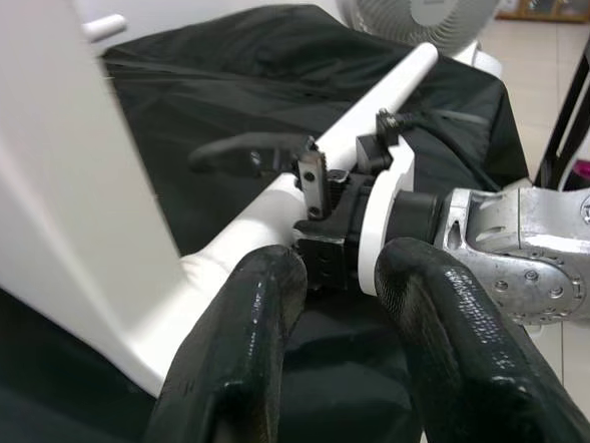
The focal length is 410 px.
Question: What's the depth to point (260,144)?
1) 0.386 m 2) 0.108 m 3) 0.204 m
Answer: 3

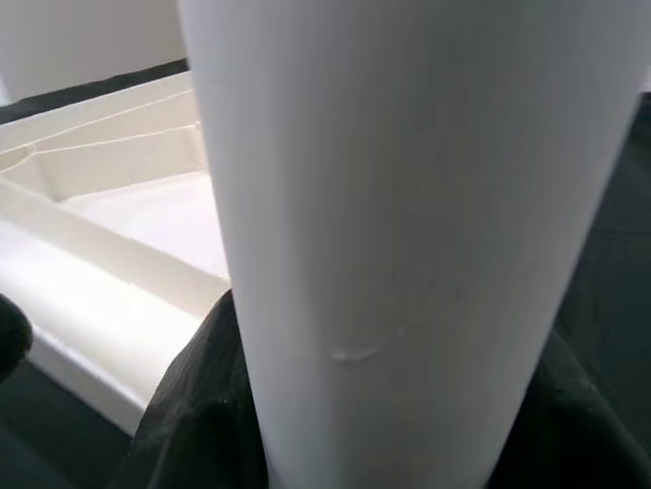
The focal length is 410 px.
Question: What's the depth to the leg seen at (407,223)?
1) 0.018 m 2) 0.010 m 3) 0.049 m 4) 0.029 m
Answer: 3

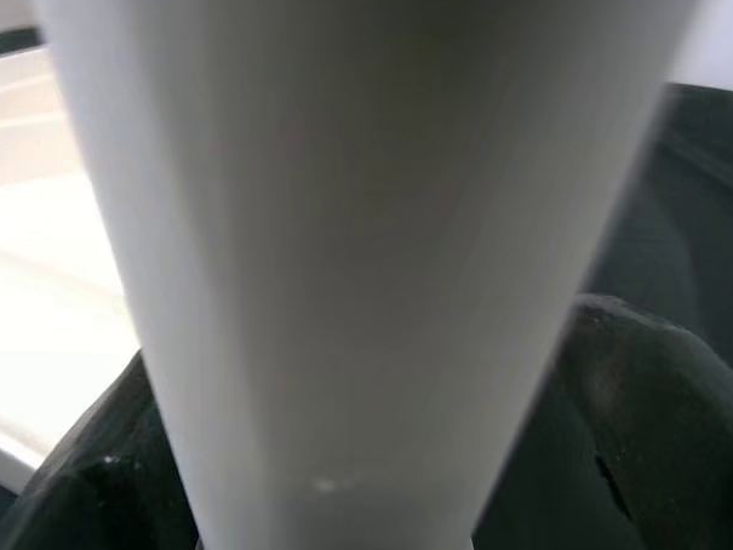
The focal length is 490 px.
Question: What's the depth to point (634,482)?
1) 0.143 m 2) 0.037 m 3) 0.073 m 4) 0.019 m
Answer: 3

